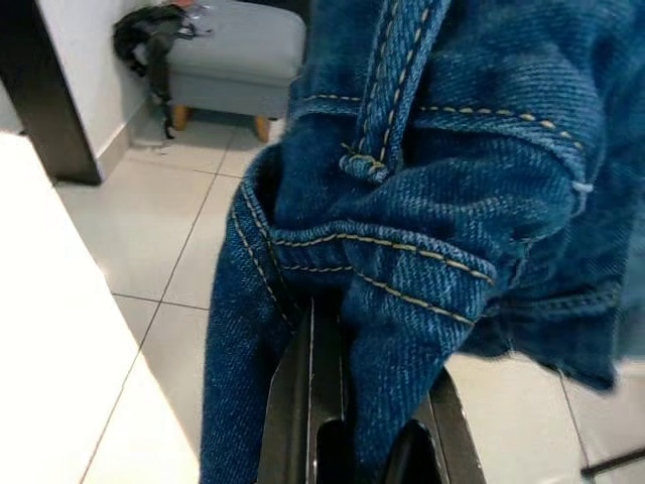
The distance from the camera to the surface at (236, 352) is 9.8 cm.
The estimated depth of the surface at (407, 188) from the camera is 7.3 cm.
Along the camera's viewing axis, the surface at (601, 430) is 101.0 cm out.
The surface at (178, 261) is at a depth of 116.8 cm.
